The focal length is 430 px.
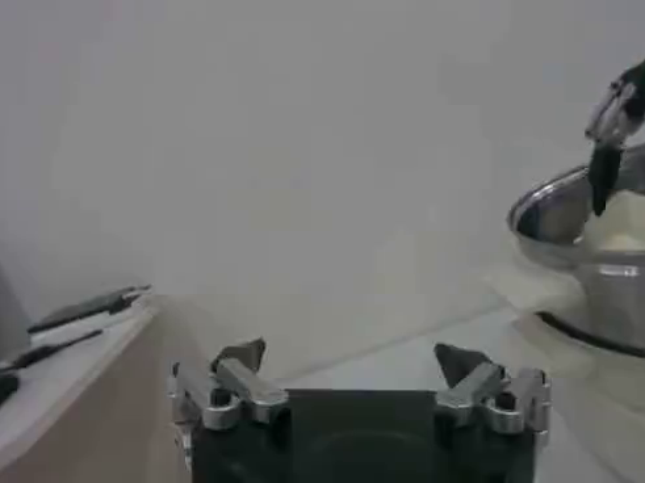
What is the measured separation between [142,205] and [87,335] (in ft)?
0.65

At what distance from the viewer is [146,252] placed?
0.67m

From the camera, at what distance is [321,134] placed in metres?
0.64

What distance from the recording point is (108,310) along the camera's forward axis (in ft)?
2.03

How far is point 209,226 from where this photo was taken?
26.22 inches

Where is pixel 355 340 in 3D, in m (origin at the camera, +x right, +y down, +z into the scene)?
(0.055, 0.164, 0.716)

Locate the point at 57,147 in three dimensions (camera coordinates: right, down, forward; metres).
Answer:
(-0.386, -0.137, 0.633)

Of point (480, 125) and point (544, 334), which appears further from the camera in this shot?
point (480, 125)

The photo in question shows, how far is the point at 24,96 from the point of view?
615 mm

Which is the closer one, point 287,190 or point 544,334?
point 544,334

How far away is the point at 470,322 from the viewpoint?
681mm

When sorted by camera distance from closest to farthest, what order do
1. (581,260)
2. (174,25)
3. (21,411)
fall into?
(581,260), (21,411), (174,25)

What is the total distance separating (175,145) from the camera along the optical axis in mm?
638

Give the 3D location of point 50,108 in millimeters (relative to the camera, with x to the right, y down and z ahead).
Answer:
(-387, -190, 620)

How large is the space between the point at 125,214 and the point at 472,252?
54.2cm

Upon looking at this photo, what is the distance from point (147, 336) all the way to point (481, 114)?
0.62 metres

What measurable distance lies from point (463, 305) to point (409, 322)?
0.09m

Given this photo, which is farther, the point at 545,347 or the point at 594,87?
the point at 594,87

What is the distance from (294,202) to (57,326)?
1.265 feet

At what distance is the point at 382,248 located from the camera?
0.68 m

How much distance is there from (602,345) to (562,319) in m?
0.04

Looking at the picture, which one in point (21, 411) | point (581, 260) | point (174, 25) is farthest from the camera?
point (174, 25)

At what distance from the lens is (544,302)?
0.30 metres
